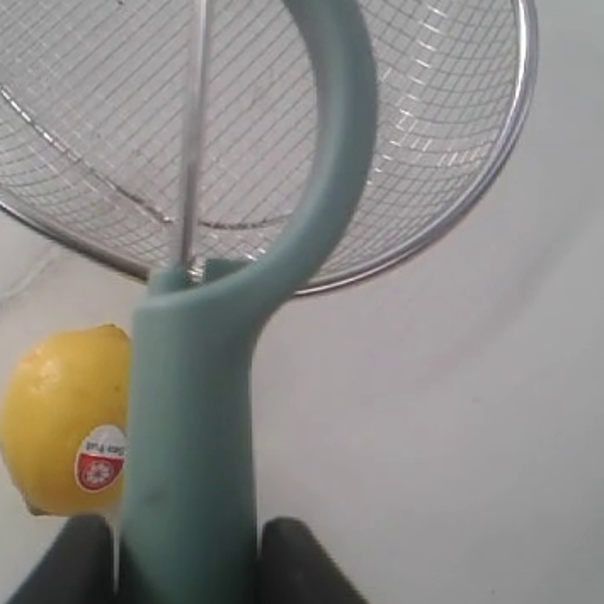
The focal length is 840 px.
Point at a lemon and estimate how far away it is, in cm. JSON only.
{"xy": [65, 402], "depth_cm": 27.7}
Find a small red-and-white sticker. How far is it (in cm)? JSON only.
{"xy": [102, 453], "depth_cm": 27.7}
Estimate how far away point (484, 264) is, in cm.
33.9
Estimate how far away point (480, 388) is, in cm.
32.8
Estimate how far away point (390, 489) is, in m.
0.319
